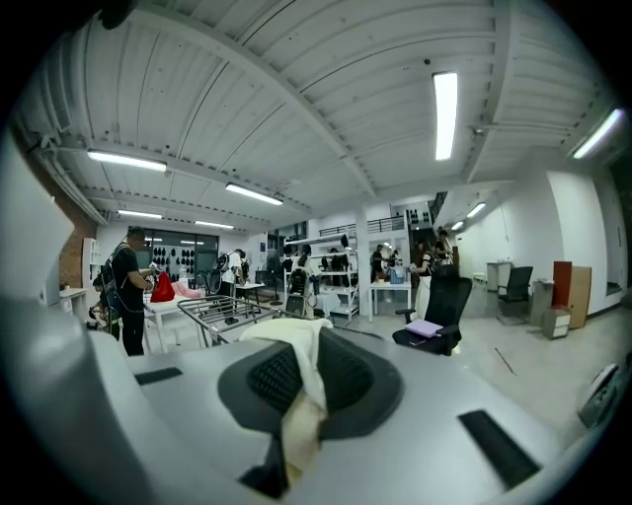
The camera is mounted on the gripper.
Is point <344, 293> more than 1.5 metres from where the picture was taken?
yes
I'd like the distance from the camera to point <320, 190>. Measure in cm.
328.9 centimetres
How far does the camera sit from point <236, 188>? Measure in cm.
221.4 centimetres
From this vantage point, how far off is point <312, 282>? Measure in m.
2.231 metres
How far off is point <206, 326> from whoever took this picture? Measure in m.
0.566 metres
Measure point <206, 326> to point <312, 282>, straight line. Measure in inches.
67.8 inches
